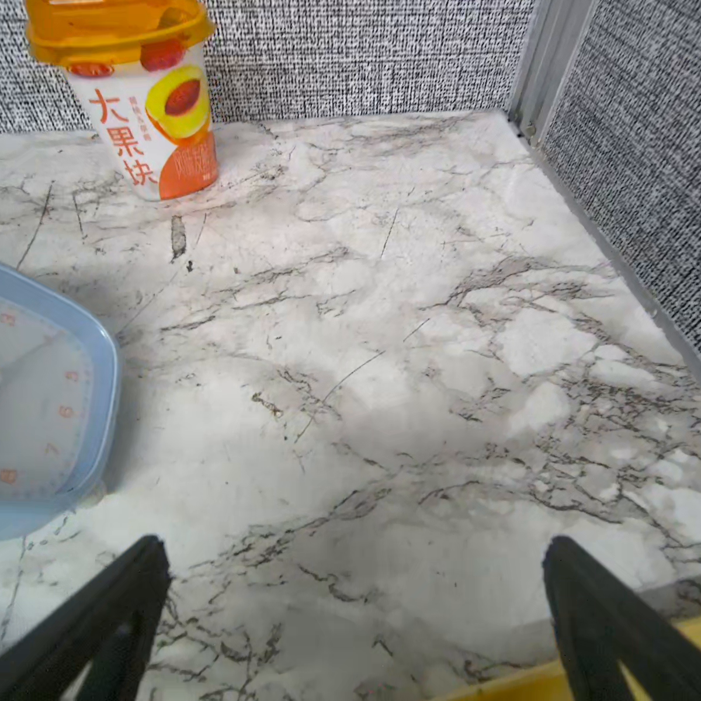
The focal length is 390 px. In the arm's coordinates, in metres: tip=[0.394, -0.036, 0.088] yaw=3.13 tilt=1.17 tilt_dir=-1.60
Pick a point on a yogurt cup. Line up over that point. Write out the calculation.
Yogurt cup: pixel (128, 47)
Going straight down, the gripper lands at: (357, 614)
Gap right in the picture ≈ -0.127 m
Gap up in the picture ≈ 0.224 m
Picture right, in the arm's axes = (cos(yaw), sin(yaw)) = (cos(3.13), sin(3.13)) = (-1.000, 0.012)
Picture up, in the arm's axes = (-sin(yaw), cos(yaw)) = (-0.012, -1.000)
Move = gap right · picture right + gap up · picture up = -0.127 · (-1.000, 0.012) + 0.224 · (-0.012, -1.000) = (0.124, -0.226) m
New position = tip + move = (0.394, -0.036) + (0.124, -0.226) = (0.518, -0.262) m
Distance to move = √(0.124² + (-0.226)²) = 0.258 m
Lined up to begin with (within 0.02 m)? 0.258 ≥ 0.02, so no
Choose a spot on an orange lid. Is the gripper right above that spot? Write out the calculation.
Orange lid: pixel (77, 30)
Going straight down, the gripper lands at: (357, 614)
Gap right in the picture ≈ -0.148 m
Gap up in the picture ≈ 0.220 m
Picture right, in the arm's axes = (cos(yaw), sin(yaw)) = (cos(3.13), sin(3.13)) = (-1.000, 0.012)
Picture up, in the arm's axes = (-sin(yaw), cos(yaw)) = (-0.012, -1.000)
Move = gap right · picture right + gap up · picture up = -0.148 · (-1.000, 0.012) + 0.220 · (-0.012, -1.000) = (0.145, -0.222) m
New position = tip + move = (0.394, -0.036) + (0.145, -0.222) = (0.539, -0.258) m
Distance to move = √(0.145² + (-0.222)²) = 0.265 m
Lined up (within 0.02 m)? 0.265 ≥ 0.02, so no
